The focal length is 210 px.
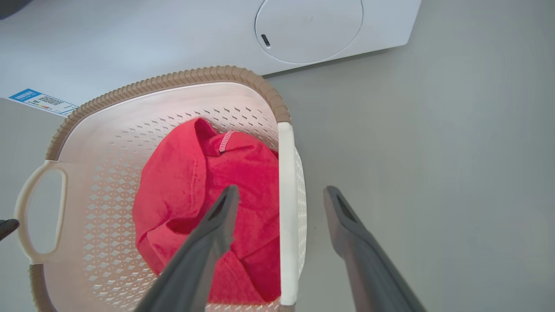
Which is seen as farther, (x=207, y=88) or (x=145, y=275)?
(x=145, y=275)

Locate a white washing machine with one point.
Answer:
(173, 43)

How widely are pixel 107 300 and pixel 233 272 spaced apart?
140mm

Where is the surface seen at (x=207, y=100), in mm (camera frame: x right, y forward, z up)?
(-61, 188, 49)

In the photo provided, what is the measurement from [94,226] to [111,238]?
0.024 metres

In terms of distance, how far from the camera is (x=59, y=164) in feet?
0.703

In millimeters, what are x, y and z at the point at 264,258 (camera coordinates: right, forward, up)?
(-12, 213, -102)

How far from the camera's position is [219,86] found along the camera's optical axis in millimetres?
166

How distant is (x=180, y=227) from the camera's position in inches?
7.84

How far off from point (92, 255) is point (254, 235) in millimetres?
187

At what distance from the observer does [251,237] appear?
217 mm

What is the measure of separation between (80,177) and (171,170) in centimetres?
10.5

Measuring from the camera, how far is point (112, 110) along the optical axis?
0.659 feet

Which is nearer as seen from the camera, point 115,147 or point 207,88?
point 207,88

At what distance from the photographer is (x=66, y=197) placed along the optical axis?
0.706ft

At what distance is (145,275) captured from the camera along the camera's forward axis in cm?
25.6

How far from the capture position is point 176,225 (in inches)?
7.87
